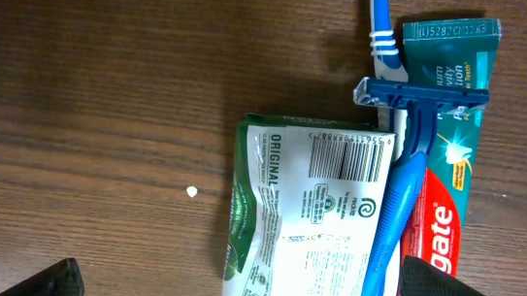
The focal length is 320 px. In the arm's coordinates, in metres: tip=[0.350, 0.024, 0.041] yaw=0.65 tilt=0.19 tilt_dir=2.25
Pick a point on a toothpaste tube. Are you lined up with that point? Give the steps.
Toothpaste tube: pixel (450, 46)
Going straight down, the gripper lands at: (233, 225)
Gap right in the picture ≈ 0.082 m
Gap up in the picture ≈ 0.070 m
Picture right, in the arm's axes = (cos(yaw), sin(yaw)) = (cos(0.65), sin(0.65)) = (0.796, 0.605)
Picture up, in the arm's axes = (-sin(yaw), cos(yaw)) = (-0.605, 0.796)
Move = gap right × picture right + gap up × picture up = 0.082 × (0.796, 0.605) + 0.070 × (-0.605, 0.796) = (0.023, 0.105) m
New position = tip + move = (0.350, 0.024) + (0.023, 0.105) = (0.373, 0.129) m
Length of the move = √(0.023² + 0.105²) = 0.107 m
Lined up (within 0.02 m)? 0.107 ≥ 0.02, so no
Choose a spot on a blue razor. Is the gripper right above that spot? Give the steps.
Blue razor: pixel (426, 100)
Going straight down, the gripper lands at: (233, 225)
Gap right in the picture ≈ 0.067 m
Gap up in the picture ≈ 0.051 m
Picture right, in the arm's axes = (cos(yaw), sin(yaw)) = (cos(0.65), sin(0.65)) = (0.796, 0.605)
Picture up, in the arm's axes = (-sin(yaw), cos(yaw)) = (-0.605, 0.796)
Move = gap right × picture right + gap up × picture up = 0.067 × (0.796, 0.605) + 0.051 × (-0.605, 0.796) = (0.022, 0.081) m
New position = tip + move = (0.350, 0.024) + (0.022, 0.081) = (0.372, 0.105) m
Length of the move = √(0.022² + 0.081²) = 0.084 m
Lined up (within 0.02 m)? 0.084 ≥ 0.02, so no
